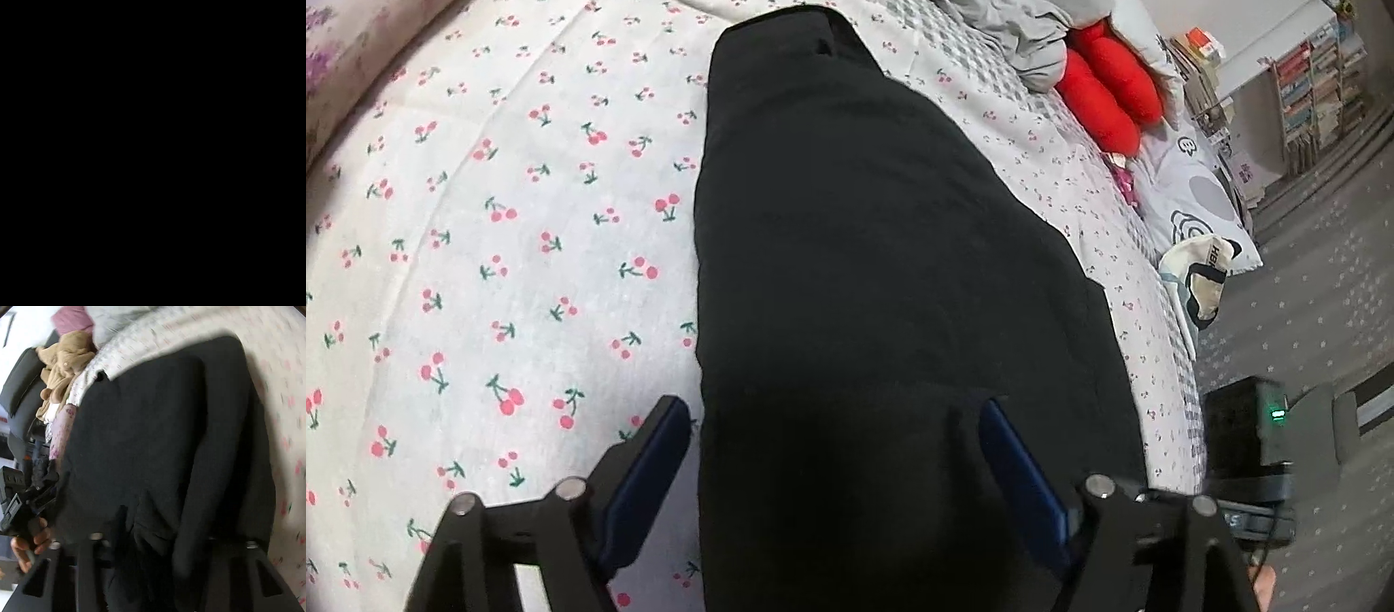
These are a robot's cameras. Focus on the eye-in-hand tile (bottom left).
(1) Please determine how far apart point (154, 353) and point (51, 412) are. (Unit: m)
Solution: 0.747
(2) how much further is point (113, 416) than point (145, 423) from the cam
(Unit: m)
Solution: 0.038
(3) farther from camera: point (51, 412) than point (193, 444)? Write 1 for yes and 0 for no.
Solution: 1
